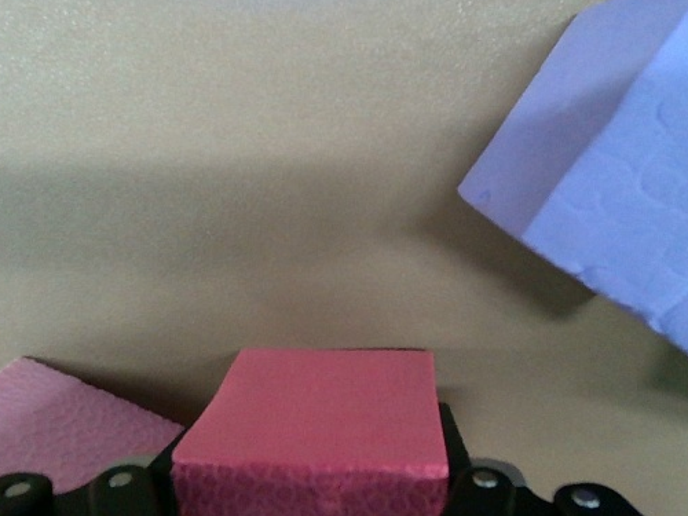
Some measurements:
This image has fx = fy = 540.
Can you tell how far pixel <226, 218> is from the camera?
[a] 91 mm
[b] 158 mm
b
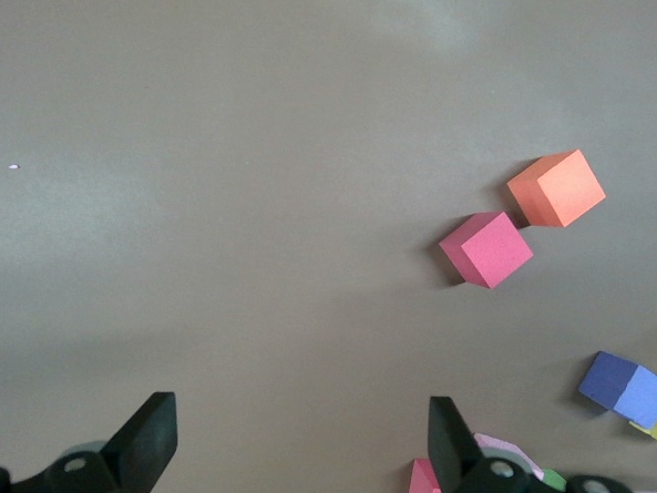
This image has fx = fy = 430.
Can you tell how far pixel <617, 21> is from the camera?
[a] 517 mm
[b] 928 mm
a
